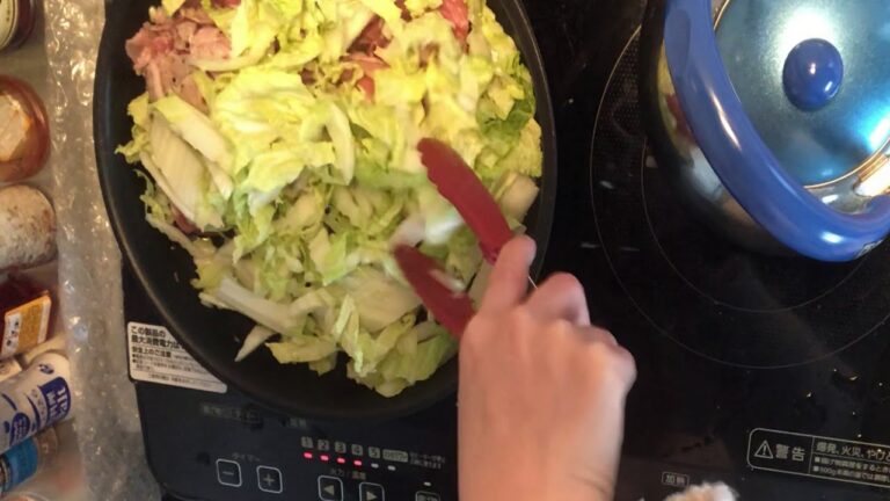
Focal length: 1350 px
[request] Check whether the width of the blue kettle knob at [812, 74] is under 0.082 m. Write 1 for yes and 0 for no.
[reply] 1
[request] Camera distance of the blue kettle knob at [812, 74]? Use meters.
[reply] around 0.653 m
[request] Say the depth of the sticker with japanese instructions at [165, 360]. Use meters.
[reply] around 0.823 m
